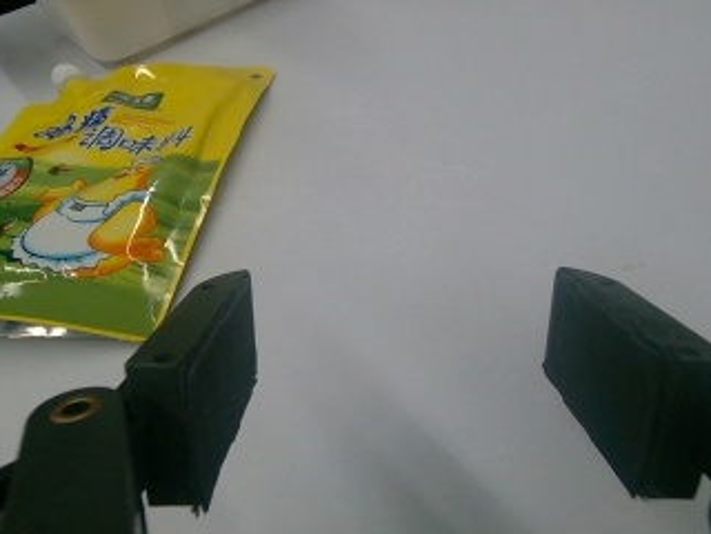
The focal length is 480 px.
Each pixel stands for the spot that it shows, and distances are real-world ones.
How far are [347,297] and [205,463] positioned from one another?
0.115 metres

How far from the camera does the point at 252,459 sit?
0.147m

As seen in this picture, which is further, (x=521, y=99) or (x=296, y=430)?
(x=521, y=99)

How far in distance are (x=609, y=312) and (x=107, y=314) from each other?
0.170m

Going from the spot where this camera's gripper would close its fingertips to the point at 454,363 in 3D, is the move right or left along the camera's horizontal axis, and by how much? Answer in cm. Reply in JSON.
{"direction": "right", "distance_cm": 2.2}

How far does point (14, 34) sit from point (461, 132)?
0.417m

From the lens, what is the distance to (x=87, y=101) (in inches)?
11.22

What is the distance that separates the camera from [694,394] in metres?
0.065

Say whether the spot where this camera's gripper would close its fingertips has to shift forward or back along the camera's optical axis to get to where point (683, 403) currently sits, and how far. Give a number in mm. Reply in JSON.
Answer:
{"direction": "back", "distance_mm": 46}

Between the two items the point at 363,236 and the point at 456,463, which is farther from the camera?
the point at 363,236

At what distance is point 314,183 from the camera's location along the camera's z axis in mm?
228

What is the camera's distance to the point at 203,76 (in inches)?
11.69

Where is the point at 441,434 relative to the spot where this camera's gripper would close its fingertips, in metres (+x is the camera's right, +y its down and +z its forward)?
(0.015, 0.044, 0.031)

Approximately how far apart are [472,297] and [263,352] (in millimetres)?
77

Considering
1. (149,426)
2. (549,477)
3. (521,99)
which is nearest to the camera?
(149,426)

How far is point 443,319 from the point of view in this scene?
16.9 cm

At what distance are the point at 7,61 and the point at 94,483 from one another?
1.493 feet

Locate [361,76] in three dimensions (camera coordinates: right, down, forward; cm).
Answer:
(0.3, -11.3, 28.6)

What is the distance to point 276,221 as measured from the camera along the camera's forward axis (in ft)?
0.704

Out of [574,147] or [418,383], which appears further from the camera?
[574,147]

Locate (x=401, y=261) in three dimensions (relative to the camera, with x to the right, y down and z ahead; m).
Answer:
(0.018, -0.002, 0.189)

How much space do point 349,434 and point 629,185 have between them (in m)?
0.151

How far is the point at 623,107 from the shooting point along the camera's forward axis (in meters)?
0.230

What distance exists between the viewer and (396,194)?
214 mm

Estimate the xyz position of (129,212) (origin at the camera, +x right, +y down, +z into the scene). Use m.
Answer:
(-0.096, -0.023, 0.206)

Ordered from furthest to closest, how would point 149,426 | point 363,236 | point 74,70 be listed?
point 74,70 > point 363,236 > point 149,426

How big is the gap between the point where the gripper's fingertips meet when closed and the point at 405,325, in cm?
6.0
